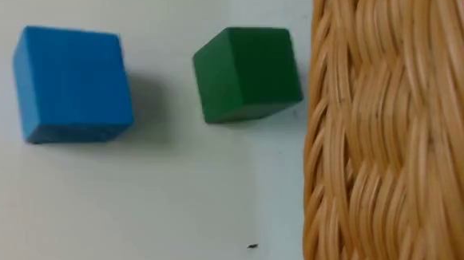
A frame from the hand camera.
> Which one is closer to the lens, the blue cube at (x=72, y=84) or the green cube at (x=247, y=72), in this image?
The blue cube
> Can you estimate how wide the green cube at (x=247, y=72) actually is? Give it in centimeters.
6.9 centimeters
